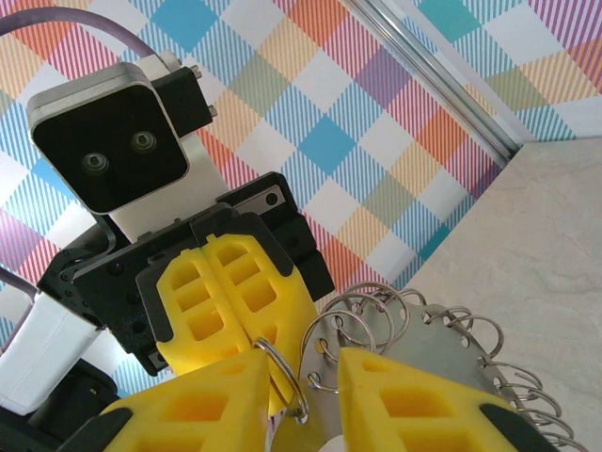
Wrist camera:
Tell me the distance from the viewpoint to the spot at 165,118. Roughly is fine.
0.13m
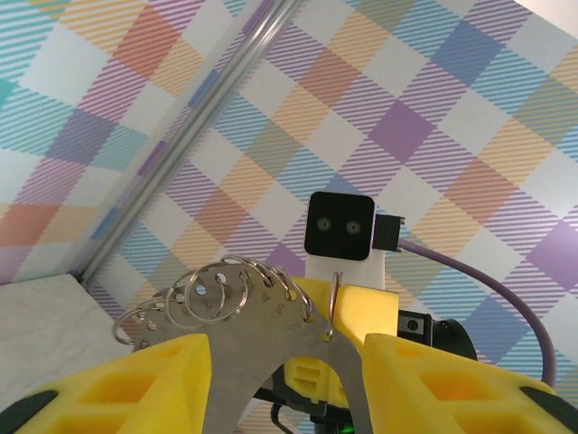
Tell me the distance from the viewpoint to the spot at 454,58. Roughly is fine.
0.64m
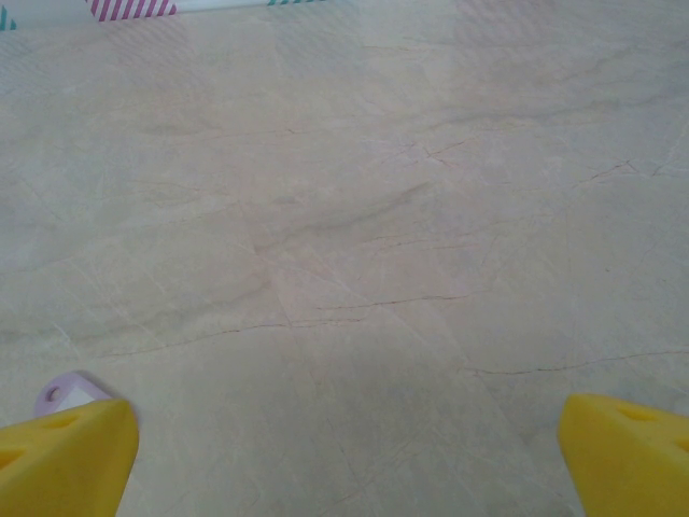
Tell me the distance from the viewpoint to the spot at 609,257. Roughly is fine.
0.18m
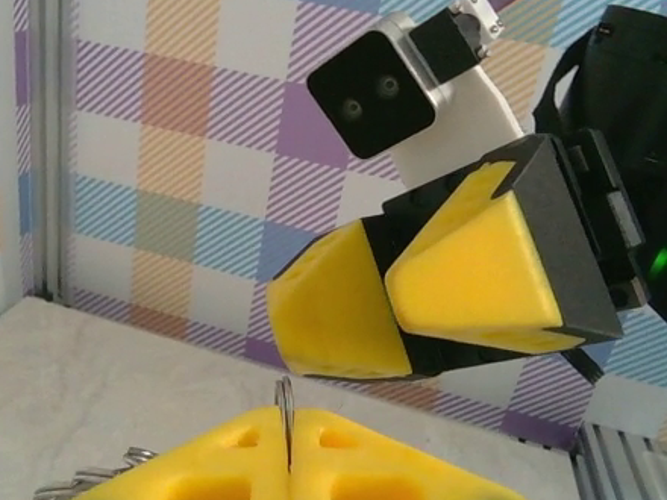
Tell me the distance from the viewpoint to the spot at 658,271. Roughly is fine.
0.28m
